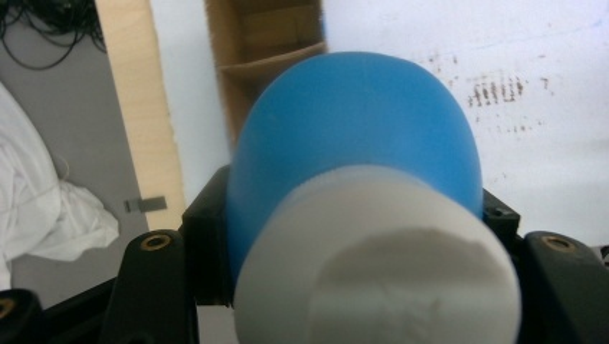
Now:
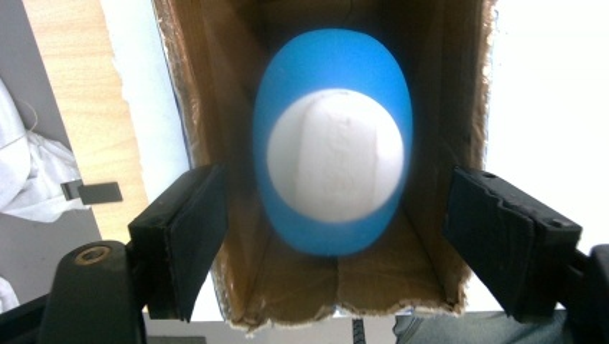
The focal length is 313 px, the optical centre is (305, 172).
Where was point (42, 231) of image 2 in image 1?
[63, 270]
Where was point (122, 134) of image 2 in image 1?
[170, 164]
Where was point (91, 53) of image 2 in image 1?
[154, 116]
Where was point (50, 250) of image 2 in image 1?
[69, 287]
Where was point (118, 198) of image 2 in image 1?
[164, 207]
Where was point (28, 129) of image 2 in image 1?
[60, 179]
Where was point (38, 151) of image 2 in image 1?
[67, 196]
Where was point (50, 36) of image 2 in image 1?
[130, 107]
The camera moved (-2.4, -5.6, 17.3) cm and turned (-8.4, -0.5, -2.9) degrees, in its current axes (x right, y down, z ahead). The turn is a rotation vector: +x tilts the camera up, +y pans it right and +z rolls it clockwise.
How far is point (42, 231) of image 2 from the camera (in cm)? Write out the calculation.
In image 1: (63, 270)
Lens distortion: small
With the camera's turn undone = (63, 270) rotated by (8.4, 0.5, 2.9) degrees = (71, 209)
Disparity in x = 71 − 42 = 29 px
Pixels from centre = 71 − 305 = -234 px
Depth = (focal length × move right − pixels from centre × move ahead) / disparity = (313 × (-2.4) − (-234) × 17.3) / 29 = (-751.2 − (-4048.2)) / 29 = 3297 / 29 = 113.7 cm
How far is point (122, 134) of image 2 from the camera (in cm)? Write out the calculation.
In image 1: (170, 164)
Lens distortion: small
With the camera's turn undone = (170, 164) rotated by (8.4, 0.5, 2.9) degrees = (173, 111)
Disparity in x = 173 − 122 = 51 px
Pixels from centre = 173 − 305 = -132 px
Depth = (focal length × move right − pixels from centre × move ahead) / disparity = (313 × (-2.4) − (-132) × 17.3) / 51 = (-751.2 − (-2283.6)) / 51 = 1532.4 / 51 = 30.0 cm
